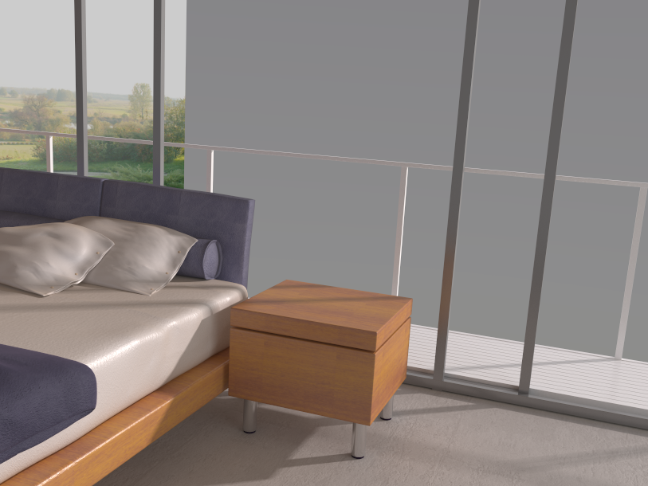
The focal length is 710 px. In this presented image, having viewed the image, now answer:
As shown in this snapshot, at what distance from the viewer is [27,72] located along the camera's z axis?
2117cm

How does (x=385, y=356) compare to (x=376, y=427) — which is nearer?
(x=385, y=356)

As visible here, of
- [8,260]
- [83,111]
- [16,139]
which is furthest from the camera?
[16,139]

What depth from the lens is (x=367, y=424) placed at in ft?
9.02

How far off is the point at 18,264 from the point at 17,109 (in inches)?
796

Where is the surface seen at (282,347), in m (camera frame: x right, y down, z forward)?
(-0.17, 0.42, 2.83)

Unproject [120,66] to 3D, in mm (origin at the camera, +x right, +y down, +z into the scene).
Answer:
(-6394, -5550, 22440)

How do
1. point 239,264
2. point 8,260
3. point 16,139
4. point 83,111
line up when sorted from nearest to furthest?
point 8,260 < point 239,264 < point 83,111 < point 16,139

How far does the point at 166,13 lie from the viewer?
22818 millimetres

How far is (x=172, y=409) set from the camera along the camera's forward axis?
2.62 metres

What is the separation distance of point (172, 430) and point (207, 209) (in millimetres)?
1051

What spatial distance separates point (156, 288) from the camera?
3041 mm

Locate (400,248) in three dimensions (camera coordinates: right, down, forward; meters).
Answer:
(0.47, 0.03, 4.35)

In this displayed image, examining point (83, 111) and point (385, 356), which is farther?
point (83, 111)

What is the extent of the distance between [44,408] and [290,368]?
1.06 meters

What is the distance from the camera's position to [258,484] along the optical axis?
2.62 meters

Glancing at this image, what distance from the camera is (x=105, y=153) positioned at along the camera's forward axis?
22721 millimetres

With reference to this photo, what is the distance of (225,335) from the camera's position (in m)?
3.07

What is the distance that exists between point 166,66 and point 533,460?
22.1 m

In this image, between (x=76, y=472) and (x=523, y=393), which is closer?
(x=76, y=472)

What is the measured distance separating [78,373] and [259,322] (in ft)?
2.81

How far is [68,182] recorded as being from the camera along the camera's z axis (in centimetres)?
370

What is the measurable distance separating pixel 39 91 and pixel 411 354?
66.9ft
